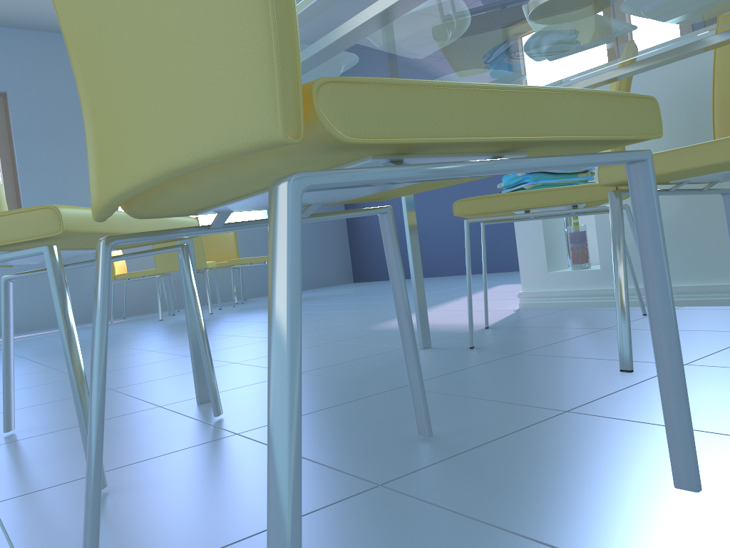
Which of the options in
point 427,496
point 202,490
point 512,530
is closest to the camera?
point 512,530

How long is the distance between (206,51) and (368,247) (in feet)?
21.2

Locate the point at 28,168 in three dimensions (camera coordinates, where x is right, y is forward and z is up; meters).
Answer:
(-2.79, 5.25, 0.87)

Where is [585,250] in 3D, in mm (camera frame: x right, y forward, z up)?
(773, 2214, 84)

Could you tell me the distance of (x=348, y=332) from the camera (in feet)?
7.63

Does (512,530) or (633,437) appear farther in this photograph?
(633,437)

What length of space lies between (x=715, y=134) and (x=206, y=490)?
1222 millimetres

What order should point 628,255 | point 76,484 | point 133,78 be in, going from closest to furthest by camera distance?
1. point 133,78
2. point 76,484
3. point 628,255

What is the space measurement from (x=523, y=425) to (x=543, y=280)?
151cm

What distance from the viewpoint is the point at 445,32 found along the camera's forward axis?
0.93m

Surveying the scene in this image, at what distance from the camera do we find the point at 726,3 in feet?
3.14

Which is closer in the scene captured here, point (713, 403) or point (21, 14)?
point (713, 403)

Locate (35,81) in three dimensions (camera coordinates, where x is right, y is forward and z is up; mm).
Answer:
(-2768, 5307, 1613)

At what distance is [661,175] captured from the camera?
1060mm

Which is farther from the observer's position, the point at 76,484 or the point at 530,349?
the point at 530,349

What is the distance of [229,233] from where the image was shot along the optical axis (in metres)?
5.96

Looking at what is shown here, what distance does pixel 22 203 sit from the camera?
5.21m

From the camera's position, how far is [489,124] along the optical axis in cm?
44

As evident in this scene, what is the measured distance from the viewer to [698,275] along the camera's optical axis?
1.88 m

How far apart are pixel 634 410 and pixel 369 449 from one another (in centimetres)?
38

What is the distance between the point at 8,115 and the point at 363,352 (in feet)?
15.8

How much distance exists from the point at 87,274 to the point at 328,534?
5.40 metres

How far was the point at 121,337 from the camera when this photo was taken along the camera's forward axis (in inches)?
132
